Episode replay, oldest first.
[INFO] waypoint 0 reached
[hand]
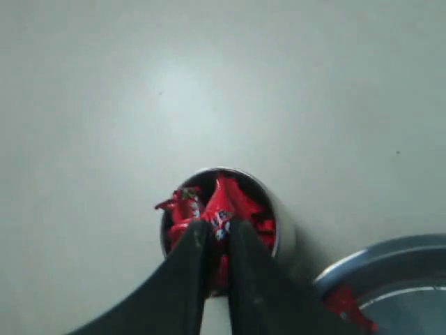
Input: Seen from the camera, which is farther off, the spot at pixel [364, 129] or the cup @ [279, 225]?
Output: The spot at pixel [364, 129]
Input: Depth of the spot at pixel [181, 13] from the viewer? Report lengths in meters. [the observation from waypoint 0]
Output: 0.346 m
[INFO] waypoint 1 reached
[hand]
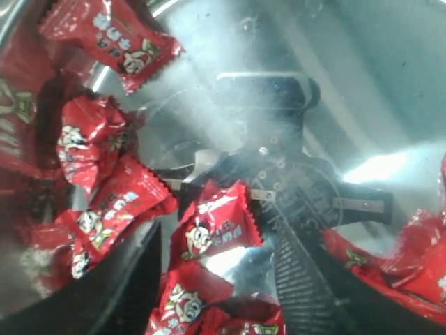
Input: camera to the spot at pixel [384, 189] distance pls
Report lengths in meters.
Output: 0.133 m
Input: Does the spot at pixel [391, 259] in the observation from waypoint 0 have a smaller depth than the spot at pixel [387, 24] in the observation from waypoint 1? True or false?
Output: False
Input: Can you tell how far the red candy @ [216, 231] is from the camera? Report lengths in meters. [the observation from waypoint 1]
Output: 0.129 m
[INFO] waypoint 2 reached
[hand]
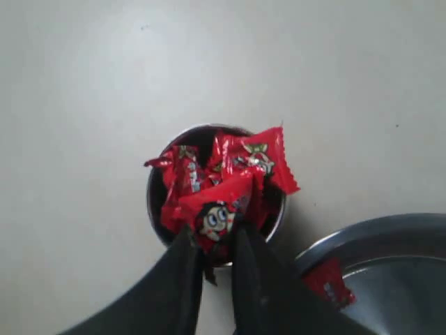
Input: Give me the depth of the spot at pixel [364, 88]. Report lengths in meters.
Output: 0.241 m
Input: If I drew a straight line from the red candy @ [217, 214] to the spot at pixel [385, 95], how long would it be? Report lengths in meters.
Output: 0.183 m
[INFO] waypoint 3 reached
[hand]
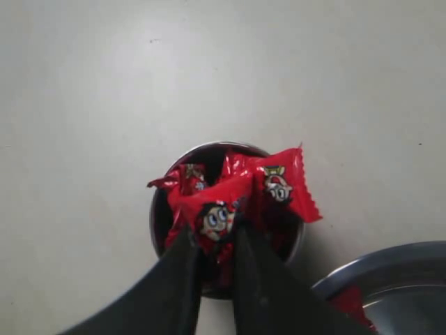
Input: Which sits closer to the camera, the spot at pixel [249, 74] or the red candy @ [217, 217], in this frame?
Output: The red candy @ [217, 217]
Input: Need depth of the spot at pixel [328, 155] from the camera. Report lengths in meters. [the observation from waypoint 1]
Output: 0.134 m
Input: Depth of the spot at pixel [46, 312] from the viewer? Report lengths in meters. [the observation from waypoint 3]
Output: 0.222 m
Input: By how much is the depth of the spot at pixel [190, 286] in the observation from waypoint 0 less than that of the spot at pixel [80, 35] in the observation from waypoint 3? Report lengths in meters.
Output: 0.204 m
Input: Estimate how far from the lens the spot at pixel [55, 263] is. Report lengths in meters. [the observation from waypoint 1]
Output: 0.155 m
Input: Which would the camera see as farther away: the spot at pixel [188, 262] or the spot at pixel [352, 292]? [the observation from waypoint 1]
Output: The spot at pixel [188, 262]
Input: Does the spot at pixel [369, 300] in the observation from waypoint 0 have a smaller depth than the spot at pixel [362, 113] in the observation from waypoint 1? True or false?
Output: False
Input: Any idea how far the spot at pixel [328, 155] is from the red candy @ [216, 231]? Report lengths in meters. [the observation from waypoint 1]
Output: 0.052 m
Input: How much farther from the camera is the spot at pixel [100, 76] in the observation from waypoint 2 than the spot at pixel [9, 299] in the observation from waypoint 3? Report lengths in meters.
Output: 0.043 m
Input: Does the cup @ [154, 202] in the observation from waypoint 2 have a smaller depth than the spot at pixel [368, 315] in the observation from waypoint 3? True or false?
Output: True
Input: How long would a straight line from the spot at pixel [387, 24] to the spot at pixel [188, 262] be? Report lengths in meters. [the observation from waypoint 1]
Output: 0.115 m
